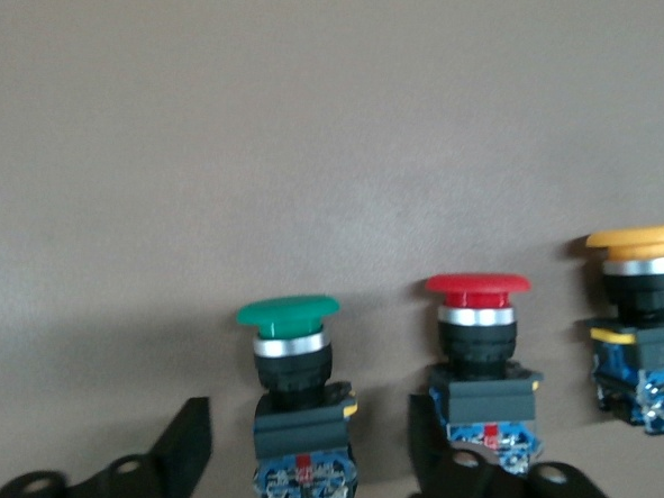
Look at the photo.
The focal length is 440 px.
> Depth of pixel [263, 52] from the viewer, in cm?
Estimated at 19 cm.
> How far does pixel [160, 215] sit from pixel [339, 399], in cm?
Best guess: 10 cm.
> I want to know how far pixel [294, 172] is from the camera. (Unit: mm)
It's about 183 mm away.
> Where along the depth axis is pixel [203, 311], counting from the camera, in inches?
Looks like 7 in.
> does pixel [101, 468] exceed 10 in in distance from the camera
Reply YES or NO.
NO
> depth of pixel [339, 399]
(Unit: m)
I'd say 0.16 m.
